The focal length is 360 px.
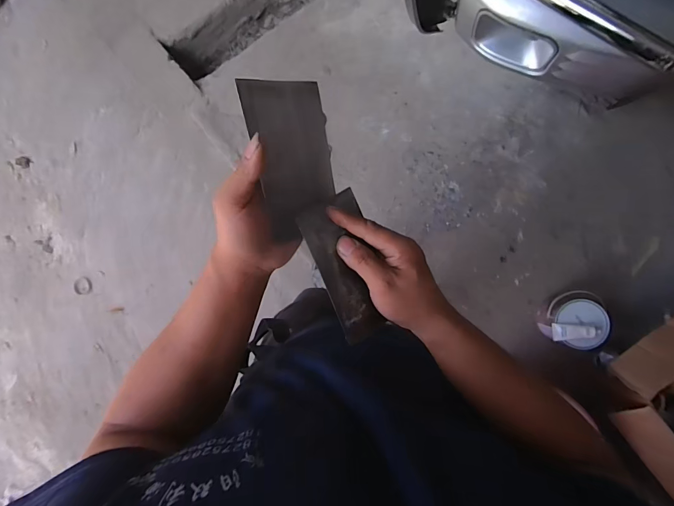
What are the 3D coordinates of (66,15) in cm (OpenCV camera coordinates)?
(-136.2, -119.3, 187.0)

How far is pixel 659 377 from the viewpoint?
1018mm

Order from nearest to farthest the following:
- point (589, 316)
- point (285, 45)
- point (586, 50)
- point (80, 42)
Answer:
point (586, 50)
point (589, 316)
point (285, 45)
point (80, 42)

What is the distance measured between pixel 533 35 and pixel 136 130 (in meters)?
1.666

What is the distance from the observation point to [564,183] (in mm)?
1442

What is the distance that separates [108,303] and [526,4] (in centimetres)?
208.8

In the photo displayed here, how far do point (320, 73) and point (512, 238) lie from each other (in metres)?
1.026

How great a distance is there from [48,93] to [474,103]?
7.173 feet

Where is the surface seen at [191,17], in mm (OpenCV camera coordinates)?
(-682, -1104, 1736)

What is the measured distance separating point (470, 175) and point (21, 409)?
2532mm

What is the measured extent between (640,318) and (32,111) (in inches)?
123.05

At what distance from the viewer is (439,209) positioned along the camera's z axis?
1.453 metres

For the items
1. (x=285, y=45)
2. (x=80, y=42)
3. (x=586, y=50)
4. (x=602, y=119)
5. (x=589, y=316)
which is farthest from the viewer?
(x=80, y=42)

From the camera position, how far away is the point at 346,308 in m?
0.340

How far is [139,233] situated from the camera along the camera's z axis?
1.768 m

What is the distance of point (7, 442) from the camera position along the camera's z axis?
191.4 cm

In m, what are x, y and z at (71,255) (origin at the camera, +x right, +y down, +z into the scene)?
(-1.414, 0.016, 1.962)

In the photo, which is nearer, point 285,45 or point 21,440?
point 285,45

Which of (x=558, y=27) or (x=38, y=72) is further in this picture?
(x=38, y=72)

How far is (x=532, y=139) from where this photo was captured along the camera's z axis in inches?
57.69

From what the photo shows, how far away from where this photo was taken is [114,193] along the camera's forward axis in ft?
5.891

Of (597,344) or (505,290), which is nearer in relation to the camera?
(597,344)

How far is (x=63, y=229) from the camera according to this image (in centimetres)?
197.8
